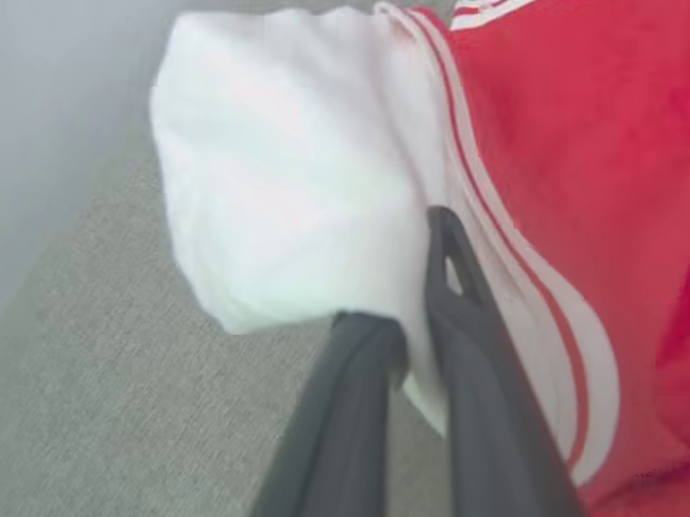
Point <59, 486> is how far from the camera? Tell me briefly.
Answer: Maybe 10 inches.
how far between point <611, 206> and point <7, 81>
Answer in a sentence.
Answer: That's roughly 17 inches.
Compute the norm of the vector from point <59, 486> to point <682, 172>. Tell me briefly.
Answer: Estimated: 11 inches.
